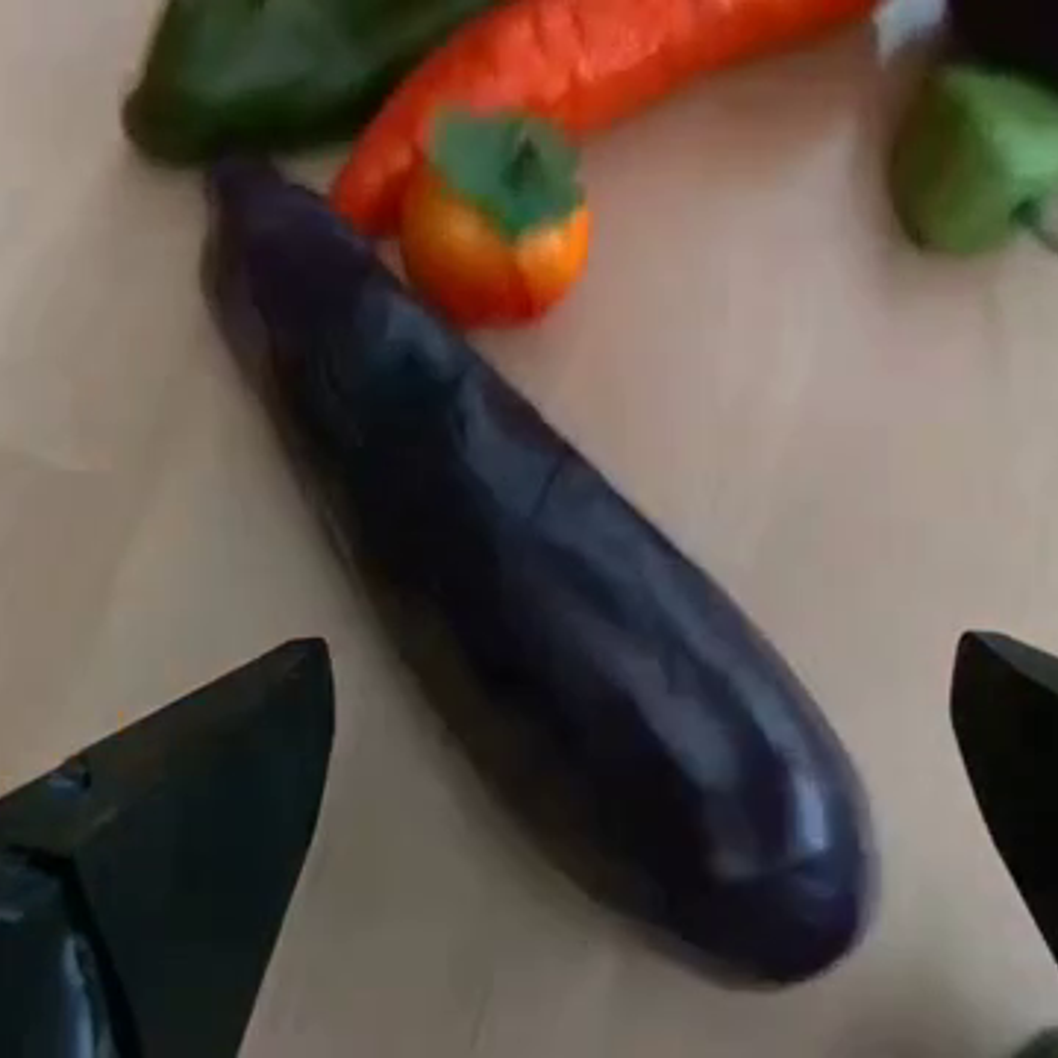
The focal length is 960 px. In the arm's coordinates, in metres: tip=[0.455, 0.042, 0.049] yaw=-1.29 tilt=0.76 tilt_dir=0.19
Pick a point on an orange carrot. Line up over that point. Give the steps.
Orange carrot: at (562, 60)
Where the gripper would land: (605, 719)
Error right in the picture ≈ -0.004 m
Error up in the picture ≈ 0.120 m
Picture right, in the arm's axes = (cos(yaw), sin(yaw)) = (cos(-1.29), sin(-1.29)) = (0.277, -0.961)
Picture up, in the arm's axes = (-sin(yaw), cos(yaw)) = (0.961, 0.277)
Move = error right · picture right + error up · picture up = -0.004 · (0.277, -0.961) + 0.120 · (0.961, 0.277) = (0.114, 0.037) m
New position = tip + move = (0.455, 0.042) + (0.114, 0.037) = (0.569, 0.079) m
Distance to move = √(0.114² + 0.037²) = 0.120 m
Lined up before the move (within 0.02 m)? 0.120 ≥ 0.02, so no
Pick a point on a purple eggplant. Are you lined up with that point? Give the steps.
Purple eggplant: at (630, 709)
Where the gripper would land: (605, 719)
Error right in the picture ≈ 0.002 m
Error up in the picture ≈ 0.001 m
Picture right, in the arm's axes = (cos(yaw), sin(yaw)) = (cos(-1.29), sin(-1.29)) = (0.277, -0.961)
Picture up, in the arm's axes = (-sin(yaw), cos(yaw)) = (0.961, 0.277)
Move = error right · picture right + error up · picture up = 0.002 · (0.277, -0.961) + 0.001 · (0.961, 0.277) = (0.002, -0.002) m
New position = tip + move = (0.455, 0.042) + (0.002, -0.002) = (0.457, 0.040) m
Distance to move = √(0.002² + (-0.002)²) = 0.003 m
Lined up (within 0.02 m)? 0.003 < 0.02, so yes
